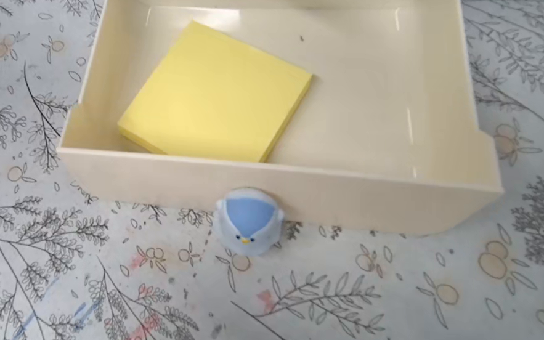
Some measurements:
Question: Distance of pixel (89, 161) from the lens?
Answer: 16.8 cm

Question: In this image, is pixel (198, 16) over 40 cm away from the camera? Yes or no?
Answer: no

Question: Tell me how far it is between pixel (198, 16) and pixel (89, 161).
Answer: 12.8 cm

